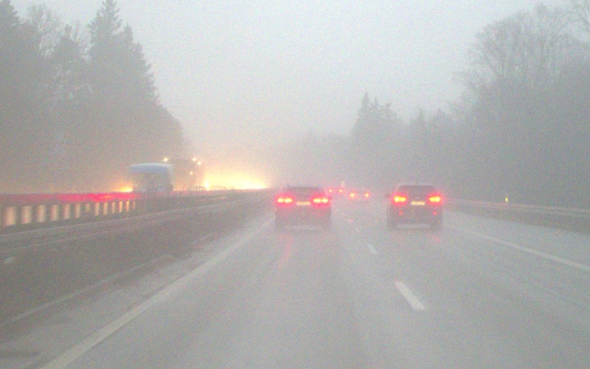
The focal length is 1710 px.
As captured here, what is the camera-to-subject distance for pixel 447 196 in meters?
59.4

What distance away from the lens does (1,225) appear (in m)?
22.7

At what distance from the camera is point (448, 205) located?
195 ft

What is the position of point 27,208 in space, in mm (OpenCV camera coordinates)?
(-3917, 357, 25150)

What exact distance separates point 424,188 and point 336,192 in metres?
4.95

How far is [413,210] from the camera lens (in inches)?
2336

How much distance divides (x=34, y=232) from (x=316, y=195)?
100 ft

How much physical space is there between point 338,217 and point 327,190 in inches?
37.8

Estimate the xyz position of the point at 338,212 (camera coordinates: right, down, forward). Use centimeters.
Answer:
(141, 91, 5555)

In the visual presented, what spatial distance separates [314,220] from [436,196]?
18.9 ft

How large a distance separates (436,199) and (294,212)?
6.24 m

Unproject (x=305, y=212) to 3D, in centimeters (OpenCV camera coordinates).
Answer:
(34, 91, 5563)

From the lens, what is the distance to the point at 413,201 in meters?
59.5

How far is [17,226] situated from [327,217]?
1262 inches

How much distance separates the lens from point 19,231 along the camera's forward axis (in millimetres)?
24092

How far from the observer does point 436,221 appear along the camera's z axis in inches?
2353

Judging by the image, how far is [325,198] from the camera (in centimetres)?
5567

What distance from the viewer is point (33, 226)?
996 inches
